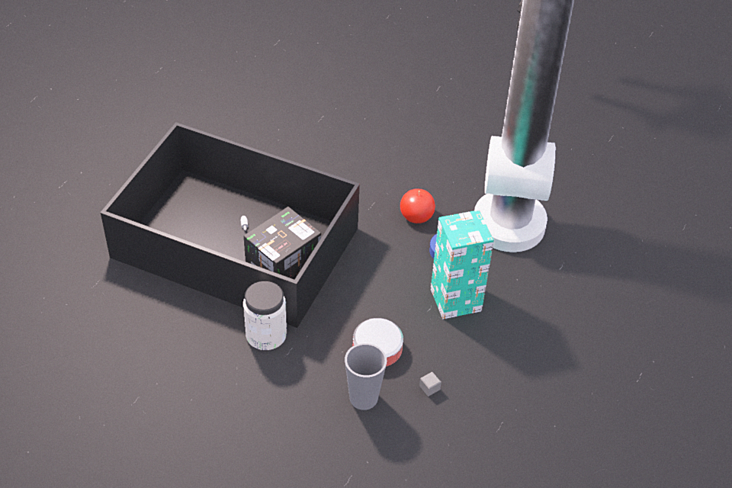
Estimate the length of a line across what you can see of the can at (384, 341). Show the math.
Real size ~ 8.9 cm
Edge pixels: (358, 324), (401, 352)
Apparent size = sqrt((401 - 358)**2 + (352 - 324)**2) = 51 px
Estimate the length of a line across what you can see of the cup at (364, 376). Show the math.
Real size ~ 5.7 cm
Edge pixels: (347, 376), (383, 376)
Apparent size = 383 - 347 = 36 px
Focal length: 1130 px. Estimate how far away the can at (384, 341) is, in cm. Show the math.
Distance from the camera = focal length * real size / apparent size = 1130 * 8.9 / 51 = 197.2 cm
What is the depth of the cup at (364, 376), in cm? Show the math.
Distance from the camera = focal length * real size / apparent size = 1130 * 5.7 / 36 = 178.9 cm
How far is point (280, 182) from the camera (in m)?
2.11
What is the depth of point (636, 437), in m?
1.83
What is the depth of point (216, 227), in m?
2.11
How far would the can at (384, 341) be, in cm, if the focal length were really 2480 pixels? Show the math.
Distance from the camera = focal length * real size / apparent size = 2480 * 8.9 / 51 = 432.8 cm
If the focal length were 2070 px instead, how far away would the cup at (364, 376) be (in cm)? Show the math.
Distance from the camera = focal length * real size / apparent size = 2070 * 5.7 / 36 = 327.8 cm
